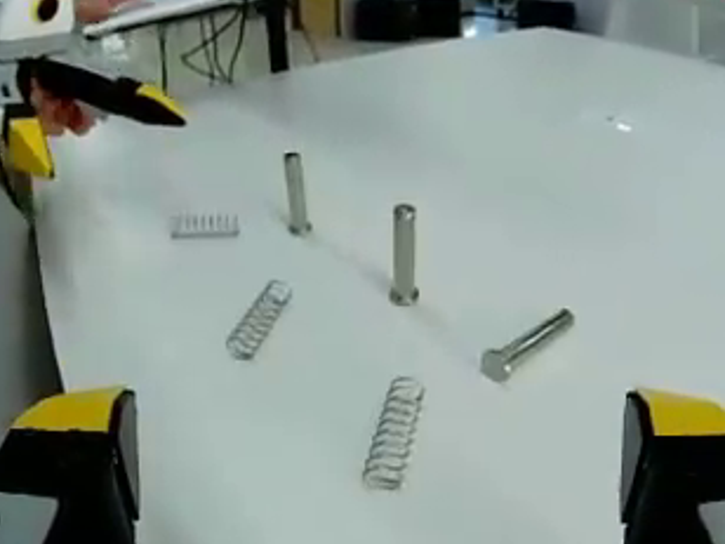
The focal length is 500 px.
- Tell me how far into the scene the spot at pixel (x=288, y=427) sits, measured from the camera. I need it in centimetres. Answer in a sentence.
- The spot at pixel (x=288, y=427) is at a depth of 21.5 centimeters.
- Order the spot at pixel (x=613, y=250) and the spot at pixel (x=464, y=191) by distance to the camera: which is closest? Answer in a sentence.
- Between the spot at pixel (x=464, y=191) and the spot at pixel (x=613, y=250), the nearer to the camera turns out to be the spot at pixel (x=613, y=250).
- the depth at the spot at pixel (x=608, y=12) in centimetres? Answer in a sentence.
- The z-distance from the camera to the spot at pixel (x=608, y=12) is 99.0 centimeters.
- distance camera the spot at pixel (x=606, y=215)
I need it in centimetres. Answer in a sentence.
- The distance from the camera to the spot at pixel (x=606, y=215) comes out to 35.4 centimeters.
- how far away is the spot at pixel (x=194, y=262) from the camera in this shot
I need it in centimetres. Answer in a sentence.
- The camera is separated from the spot at pixel (x=194, y=262) by 32.3 centimeters.
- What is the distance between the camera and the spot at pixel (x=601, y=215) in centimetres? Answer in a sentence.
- The estimated depth of the spot at pixel (x=601, y=215) from the camera is 35.4 centimeters.
